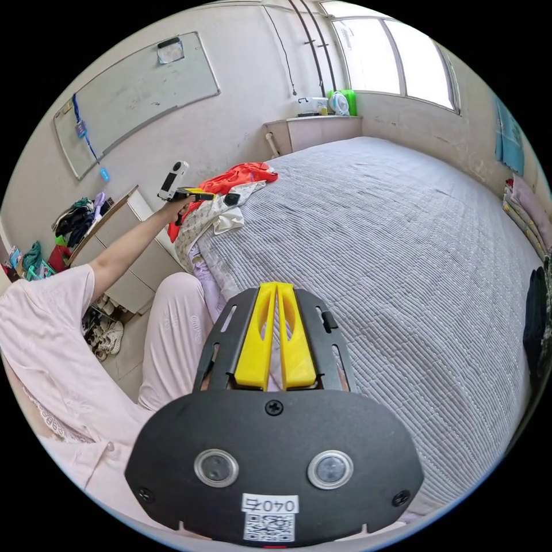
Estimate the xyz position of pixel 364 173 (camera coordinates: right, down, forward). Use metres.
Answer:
(0.461, -0.574, 0.664)

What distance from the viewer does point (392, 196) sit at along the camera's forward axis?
0.507 metres

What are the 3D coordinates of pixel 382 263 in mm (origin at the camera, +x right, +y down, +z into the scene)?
(254, -46, 343)

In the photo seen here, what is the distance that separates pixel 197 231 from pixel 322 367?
0.635m

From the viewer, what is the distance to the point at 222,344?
0.236 feet

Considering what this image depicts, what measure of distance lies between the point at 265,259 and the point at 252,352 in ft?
1.173

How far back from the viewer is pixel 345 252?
38.1 centimetres

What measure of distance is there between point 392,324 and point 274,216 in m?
0.468

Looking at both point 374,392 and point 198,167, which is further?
point 198,167

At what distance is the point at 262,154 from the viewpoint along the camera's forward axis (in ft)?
4.566

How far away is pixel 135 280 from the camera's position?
2.941ft

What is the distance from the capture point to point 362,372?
0.230 metres

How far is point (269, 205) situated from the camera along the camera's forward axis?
1.908 ft

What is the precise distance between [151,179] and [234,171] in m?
1.007

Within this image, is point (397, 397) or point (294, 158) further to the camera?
point (294, 158)

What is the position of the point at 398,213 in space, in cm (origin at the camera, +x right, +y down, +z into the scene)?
(42.8, -24.5, 44.4)

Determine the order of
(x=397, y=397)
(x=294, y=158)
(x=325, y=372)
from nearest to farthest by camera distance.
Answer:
(x=325, y=372) → (x=397, y=397) → (x=294, y=158)

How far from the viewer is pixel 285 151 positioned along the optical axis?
4.229 ft

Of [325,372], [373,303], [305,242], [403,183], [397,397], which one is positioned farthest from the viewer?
[403,183]

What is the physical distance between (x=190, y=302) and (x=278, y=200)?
19.31 inches

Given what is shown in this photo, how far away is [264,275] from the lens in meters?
0.390

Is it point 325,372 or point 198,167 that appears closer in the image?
point 325,372

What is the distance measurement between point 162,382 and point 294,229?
0.548 meters
